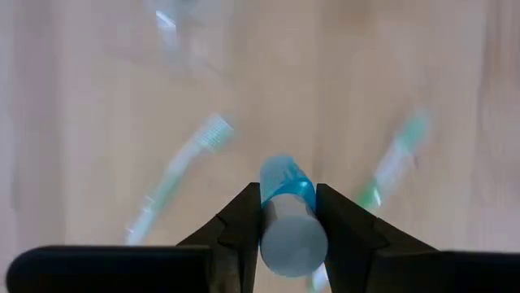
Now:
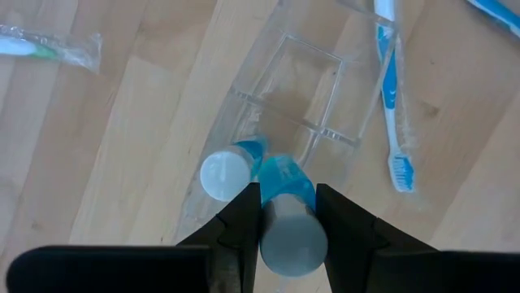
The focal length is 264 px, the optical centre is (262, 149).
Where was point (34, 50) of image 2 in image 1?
out of view
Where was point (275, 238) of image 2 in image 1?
moved
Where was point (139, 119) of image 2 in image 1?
out of view
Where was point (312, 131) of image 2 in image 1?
out of view
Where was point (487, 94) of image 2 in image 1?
out of view
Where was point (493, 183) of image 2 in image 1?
out of view
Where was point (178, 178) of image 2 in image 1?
[133, 33]
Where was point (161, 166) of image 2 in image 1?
[115, 29]
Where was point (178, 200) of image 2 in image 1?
[140, 53]
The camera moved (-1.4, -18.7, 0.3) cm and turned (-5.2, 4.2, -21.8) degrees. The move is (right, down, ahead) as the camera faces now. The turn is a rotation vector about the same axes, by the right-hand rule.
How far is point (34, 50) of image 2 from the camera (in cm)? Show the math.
Match in image 1: out of view, so can't triangulate
Depth by eye ≈ 19.4 cm
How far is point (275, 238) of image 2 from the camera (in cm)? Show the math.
Match in image 1: it moved, so can't triangulate
Depth by eye ≈ 8.1 cm
